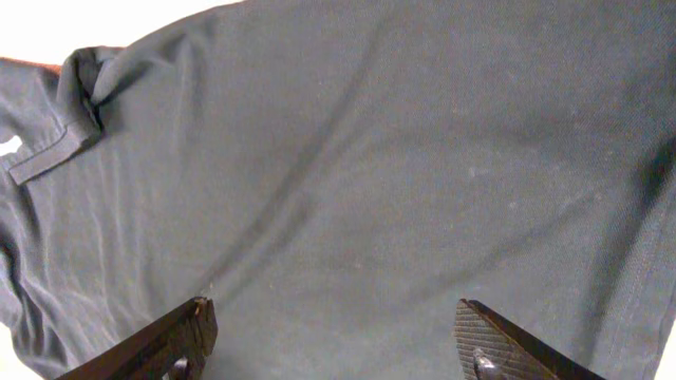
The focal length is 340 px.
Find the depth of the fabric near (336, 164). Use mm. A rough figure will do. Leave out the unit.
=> 209
